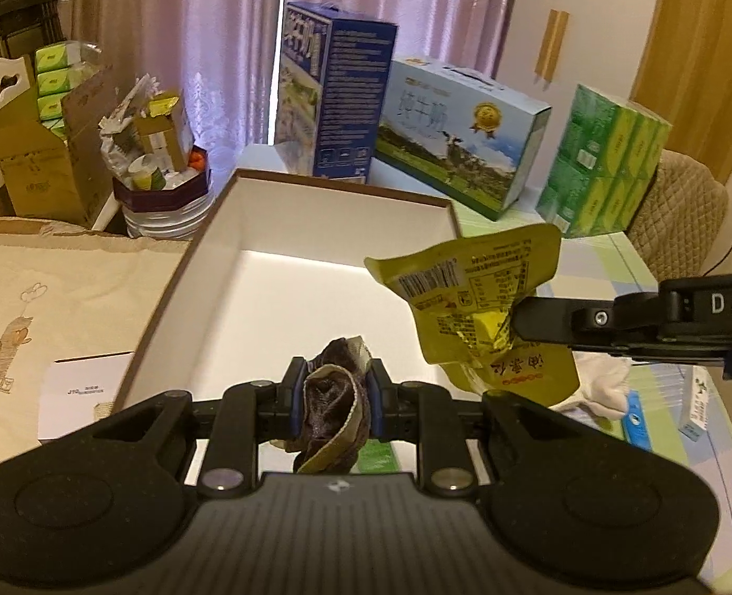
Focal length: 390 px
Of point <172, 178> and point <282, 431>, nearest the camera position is point <282, 431>.
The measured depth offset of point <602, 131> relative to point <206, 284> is 147 millimetres.
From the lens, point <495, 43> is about 1211 millimetres away.
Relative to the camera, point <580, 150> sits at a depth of 558 millimetres.
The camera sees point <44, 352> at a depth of 579 millimetres.
